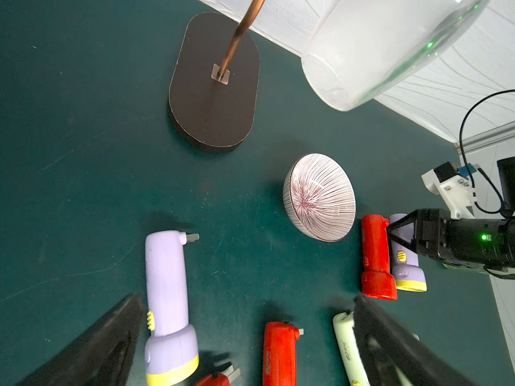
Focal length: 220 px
Test item: indicate whether the striped bowl at pixel (319, 196) is located left or right of the gripper. Format: JSON
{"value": "right"}

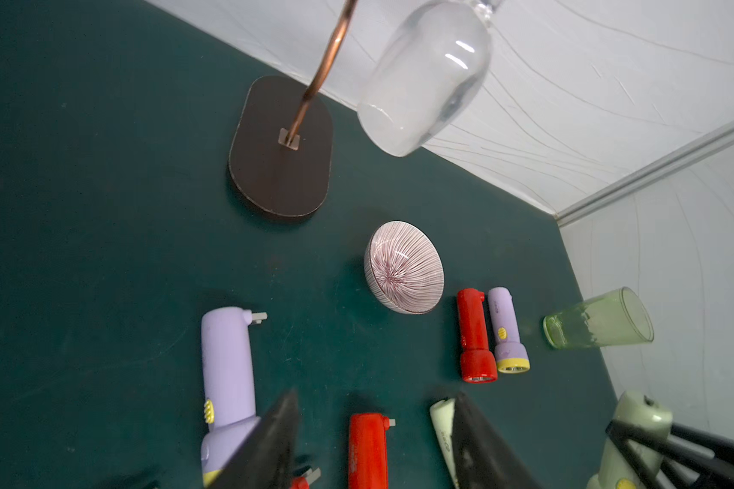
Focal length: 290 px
Test item: indicate whether the lavender flashlight at pixel (510, 352) is located left or right of the gripper. Format: JSON
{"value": "right"}

